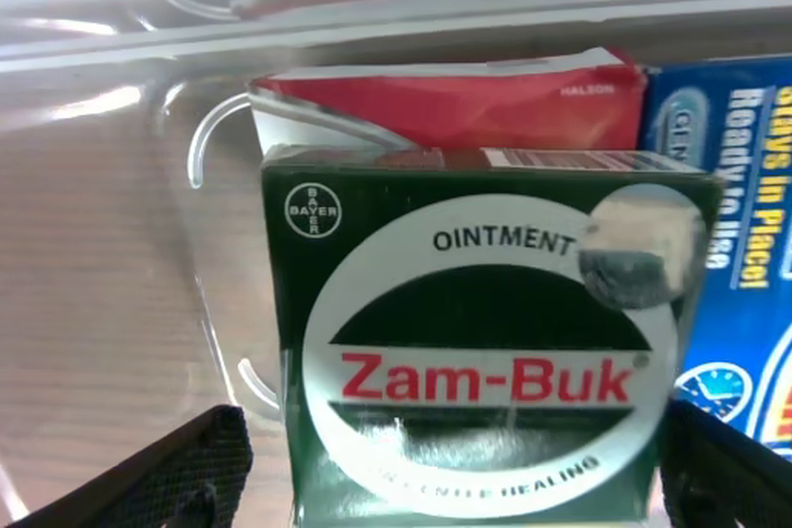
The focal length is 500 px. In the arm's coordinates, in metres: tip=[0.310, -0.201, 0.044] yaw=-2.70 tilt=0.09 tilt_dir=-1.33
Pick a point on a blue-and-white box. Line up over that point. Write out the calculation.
Blue-and-white box: at (783, 175)
Spot straight below the gripper: (435, 429)
Error right in the picture ≈ 0.070 m
Error up in the picture ≈ 0.044 m
Picture right, in the arm's axes = (cos(yaw), sin(yaw)) = (cos(-2.70), sin(-2.70)) = (-0.904, -0.427)
Picture up, in the arm's axes = (-sin(yaw), cos(yaw)) = (0.427, -0.904)
Move = error right × picture right + error up × picture up = 0.070 × (-0.904, -0.427) + 0.044 × (0.427, -0.904) = (-0.044, -0.070) m
Goal = tip + move = (0.310, -0.201) + (-0.044, -0.070) = (0.266, -0.271) m
Distance to move = √((-0.044)² + (-0.070)²) = 0.083 m
Lined up already (within 0.02 m)? 0.083 ≥ 0.02, so no
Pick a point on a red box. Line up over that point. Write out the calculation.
Red box: at (453, 100)
Spot straight below the gripper: (435, 429)
Error right in the picture ≈ 0.002 m
Error up in the picture ≈ 0.059 m
Picture right, in the arm's axes = (cos(yaw), sin(yaw)) = (cos(-2.70), sin(-2.70)) = (-0.904, -0.427)
Picture up, in the arm's axes = (-sin(yaw), cos(yaw)) = (0.427, -0.904)
Move = error right × picture right + error up × picture up = 0.002 × (-0.904, -0.427) + 0.059 × (0.427, -0.904) = (0.023, -0.054) m
Goal = tip + move = (0.310, -0.201) + (0.023, -0.054) = (0.333, -0.255) m
Distance to move = √(0.023² + (-0.054)²) = 0.059 m
Lined up already (within 0.02 m)? 0.059 ≥ 0.02, so no
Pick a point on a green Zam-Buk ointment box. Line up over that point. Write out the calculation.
Green Zam-Buk ointment box: at (482, 358)
Spot straight below the gripper: (435, 429)
Error right in the picture ≈ 0.006 m
Error up in the picture ≈ 0.023 m
Picture right, in the arm's axes = (cos(yaw), sin(yaw)) = (cos(-2.70), sin(-2.70)) = (-0.904, -0.427)
Picture up, in the arm's axes = (-sin(yaw), cos(yaw)) = (0.427, -0.904)
Move = error right × picture right + error up × picture up = 0.006 × (-0.904, -0.427) + 0.023 × (0.427, -0.904) = (0.004, -0.023) m
Goal = tip + move = (0.310, -0.201) + (0.004, -0.023) = (0.314, -0.224) m
Distance to move = √(0.004² + (-0.023)²) = 0.023 m
Lined up already (within 0.02 m)? 0.023 ≥ 0.02, so no
